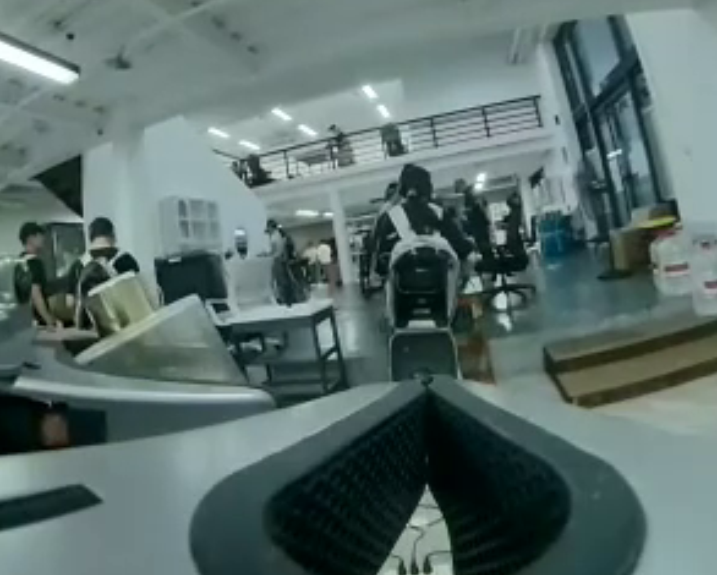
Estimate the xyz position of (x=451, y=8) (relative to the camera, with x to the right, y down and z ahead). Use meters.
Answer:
(0.648, -2.068, 2.189)

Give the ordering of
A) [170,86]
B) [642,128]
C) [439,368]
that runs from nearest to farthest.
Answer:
[439,368] < [170,86] < [642,128]

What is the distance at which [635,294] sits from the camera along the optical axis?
8.946ft

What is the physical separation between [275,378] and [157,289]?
1.41m

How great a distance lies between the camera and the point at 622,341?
2107 mm

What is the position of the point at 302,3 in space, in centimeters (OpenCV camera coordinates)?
(-46.3, -191.6, 208.9)

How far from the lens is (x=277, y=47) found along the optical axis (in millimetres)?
2596

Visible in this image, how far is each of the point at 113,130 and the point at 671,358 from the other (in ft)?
16.18

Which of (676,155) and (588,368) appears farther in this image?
(676,155)

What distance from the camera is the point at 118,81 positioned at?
2690 mm

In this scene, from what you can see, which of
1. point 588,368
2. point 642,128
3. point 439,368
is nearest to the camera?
point 439,368

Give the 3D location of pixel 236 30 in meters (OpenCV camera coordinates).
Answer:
(-0.983, -1.835, 2.298)

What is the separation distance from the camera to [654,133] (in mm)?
3472

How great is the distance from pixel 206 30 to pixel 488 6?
207.8 centimetres

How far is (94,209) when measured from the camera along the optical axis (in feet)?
11.71

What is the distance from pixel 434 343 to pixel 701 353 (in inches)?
68.64

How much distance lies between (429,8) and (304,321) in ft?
8.16

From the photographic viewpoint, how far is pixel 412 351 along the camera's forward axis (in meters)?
1.60

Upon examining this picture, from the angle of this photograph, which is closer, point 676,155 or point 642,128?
point 676,155

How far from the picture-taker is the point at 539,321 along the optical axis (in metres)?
2.77

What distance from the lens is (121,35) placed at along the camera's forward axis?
208.0cm

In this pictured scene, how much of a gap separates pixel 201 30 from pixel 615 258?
4601 millimetres
